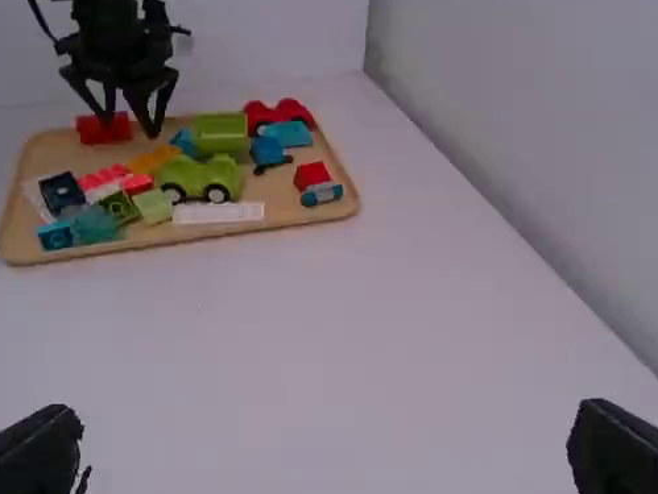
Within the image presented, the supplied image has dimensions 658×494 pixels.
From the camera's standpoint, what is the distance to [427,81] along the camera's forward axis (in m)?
0.743

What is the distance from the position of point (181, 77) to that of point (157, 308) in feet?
1.583

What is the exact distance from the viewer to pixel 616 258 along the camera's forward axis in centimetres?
47.4

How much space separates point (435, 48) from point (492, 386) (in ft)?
1.602

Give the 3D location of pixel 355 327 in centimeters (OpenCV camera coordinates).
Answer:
(2.3, 7.0, 45.0)

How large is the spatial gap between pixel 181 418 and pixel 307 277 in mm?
177

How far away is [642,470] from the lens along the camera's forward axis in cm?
7.5

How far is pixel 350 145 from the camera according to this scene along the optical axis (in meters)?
0.697

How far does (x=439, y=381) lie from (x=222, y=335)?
0.599ft

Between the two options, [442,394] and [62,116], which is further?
[62,116]

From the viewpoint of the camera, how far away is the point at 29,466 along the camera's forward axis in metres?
0.079

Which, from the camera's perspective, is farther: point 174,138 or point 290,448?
point 174,138

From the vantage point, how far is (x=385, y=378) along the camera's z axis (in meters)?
0.411

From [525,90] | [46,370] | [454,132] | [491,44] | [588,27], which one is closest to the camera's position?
[46,370]

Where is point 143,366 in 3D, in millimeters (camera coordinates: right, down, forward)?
(-147, 95, 408)

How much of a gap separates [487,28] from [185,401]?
516 mm

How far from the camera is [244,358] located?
1.376 ft

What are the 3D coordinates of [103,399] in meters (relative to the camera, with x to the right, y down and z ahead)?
(-0.168, 0.114, 0.384)

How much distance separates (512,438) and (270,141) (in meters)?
0.426

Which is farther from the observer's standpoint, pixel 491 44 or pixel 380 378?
pixel 491 44

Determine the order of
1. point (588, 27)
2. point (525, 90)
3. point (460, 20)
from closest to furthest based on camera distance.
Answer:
point (588, 27)
point (525, 90)
point (460, 20)

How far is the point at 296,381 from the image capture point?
40.5cm

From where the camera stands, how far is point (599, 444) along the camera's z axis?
0.086 metres
